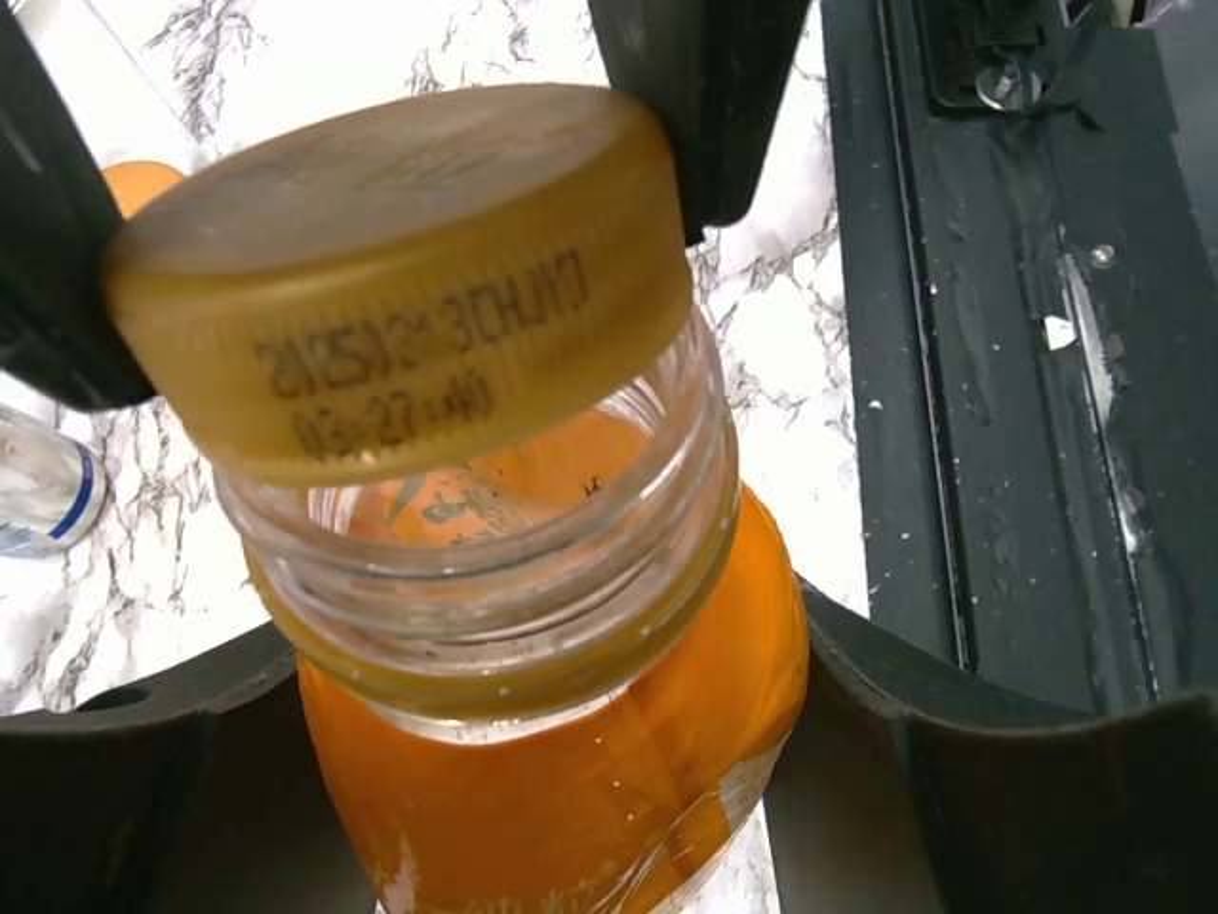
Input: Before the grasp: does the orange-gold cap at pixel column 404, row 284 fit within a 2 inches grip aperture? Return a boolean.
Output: True
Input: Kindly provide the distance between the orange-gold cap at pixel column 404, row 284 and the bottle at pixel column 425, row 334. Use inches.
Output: 0.1 inches
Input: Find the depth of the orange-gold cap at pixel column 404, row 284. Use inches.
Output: 1.5 inches
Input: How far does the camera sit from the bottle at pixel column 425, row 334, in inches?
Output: 1.6 inches
